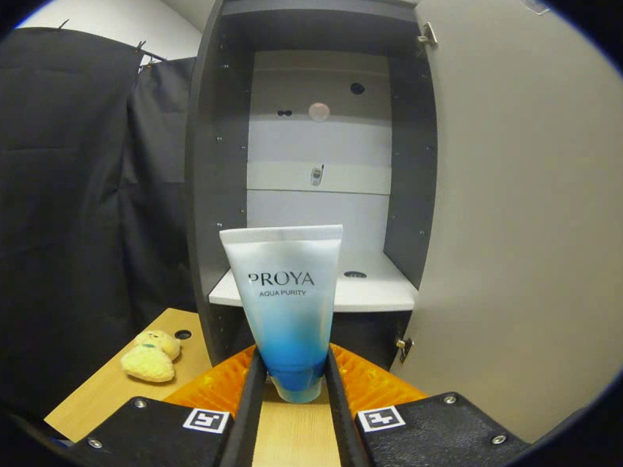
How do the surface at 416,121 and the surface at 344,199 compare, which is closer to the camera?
Looks like the surface at 416,121.
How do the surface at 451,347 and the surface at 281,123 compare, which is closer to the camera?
Looks like the surface at 451,347.
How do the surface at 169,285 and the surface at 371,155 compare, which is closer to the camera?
Looks like the surface at 371,155.
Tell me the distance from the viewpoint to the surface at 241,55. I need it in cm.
Estimated at 41 cm.
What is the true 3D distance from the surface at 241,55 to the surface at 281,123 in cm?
The distance is about 21 cm.
